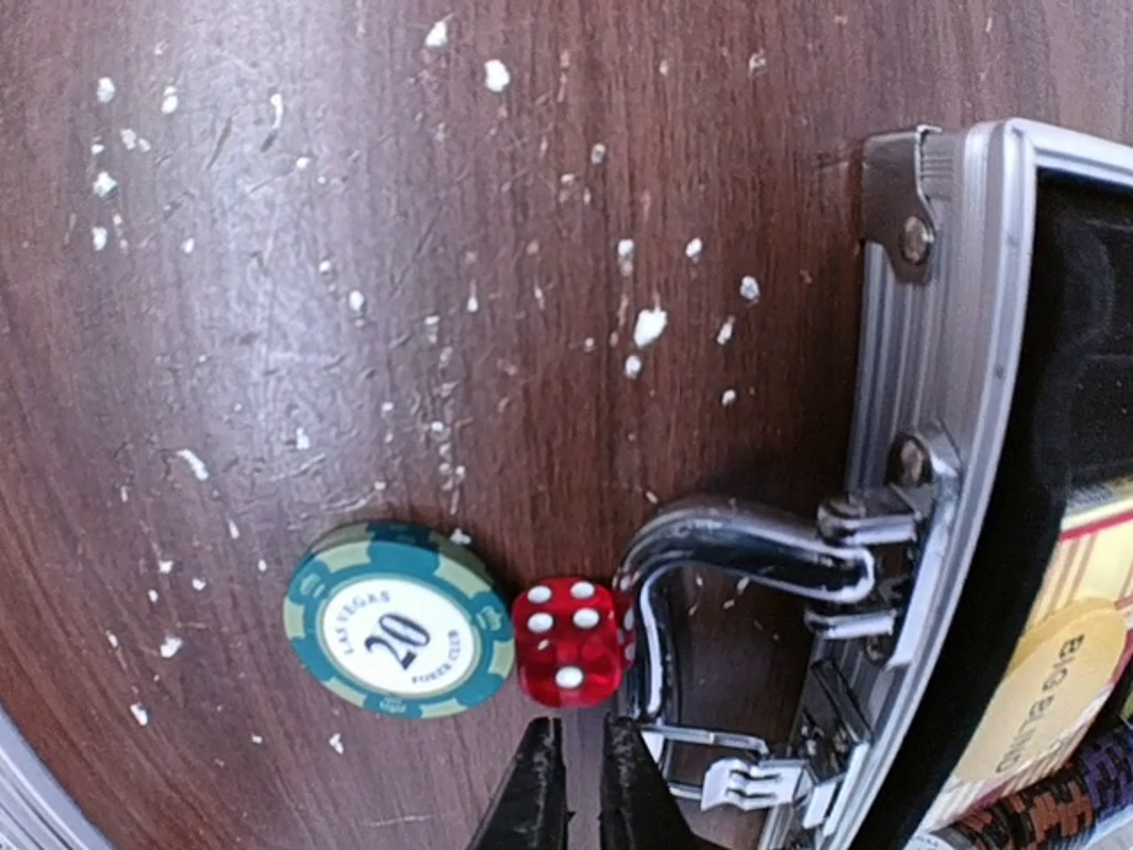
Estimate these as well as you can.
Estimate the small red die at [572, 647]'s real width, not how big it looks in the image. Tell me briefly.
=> 1.8 cm wide.
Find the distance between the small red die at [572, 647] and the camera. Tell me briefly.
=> 8.7 cm from the camera.
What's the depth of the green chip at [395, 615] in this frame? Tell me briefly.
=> Close to 9.0 cm.
